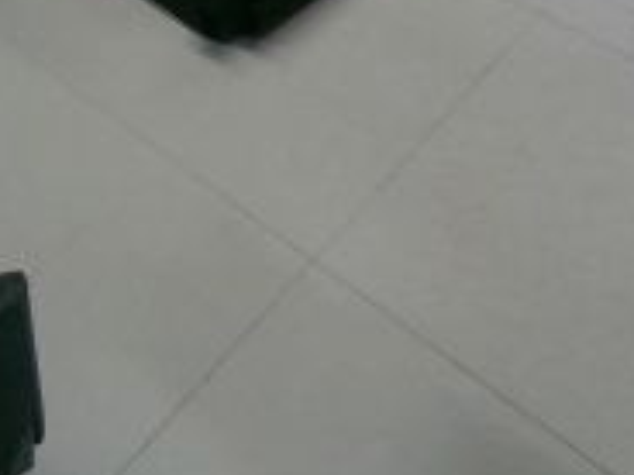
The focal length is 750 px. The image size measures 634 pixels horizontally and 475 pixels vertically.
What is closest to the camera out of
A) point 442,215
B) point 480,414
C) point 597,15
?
point 480,414

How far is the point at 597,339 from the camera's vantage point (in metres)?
0.154

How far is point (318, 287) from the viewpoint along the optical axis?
169mm

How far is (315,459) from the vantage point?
150 millimetres

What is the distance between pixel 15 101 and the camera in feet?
0.692

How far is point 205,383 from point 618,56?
13.0cm

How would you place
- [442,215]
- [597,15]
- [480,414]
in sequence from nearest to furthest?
[480,414] < [442,215] < [597,15]

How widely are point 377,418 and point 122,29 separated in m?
0.136

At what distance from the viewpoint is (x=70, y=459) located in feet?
0.519

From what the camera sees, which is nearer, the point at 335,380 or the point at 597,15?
the point at 335,380

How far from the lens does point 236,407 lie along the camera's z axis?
0.158m

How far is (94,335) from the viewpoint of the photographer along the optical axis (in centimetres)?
17.2

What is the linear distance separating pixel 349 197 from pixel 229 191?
1.19 inches

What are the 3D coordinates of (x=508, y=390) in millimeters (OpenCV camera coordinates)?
(39, 31, 152)

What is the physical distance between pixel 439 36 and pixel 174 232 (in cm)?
8.7

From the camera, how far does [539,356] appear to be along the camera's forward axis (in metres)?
0.154

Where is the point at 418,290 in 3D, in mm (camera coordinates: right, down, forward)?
(23, 12, 165)

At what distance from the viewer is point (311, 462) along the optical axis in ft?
0.493

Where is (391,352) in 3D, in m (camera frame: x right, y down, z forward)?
(0.016, 0.025, 0.159)

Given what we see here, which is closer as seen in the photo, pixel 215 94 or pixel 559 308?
pixel 559 308

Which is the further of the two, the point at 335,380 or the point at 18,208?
the point at 18,208

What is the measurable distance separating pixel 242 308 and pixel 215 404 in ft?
0.074

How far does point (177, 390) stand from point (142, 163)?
63mm
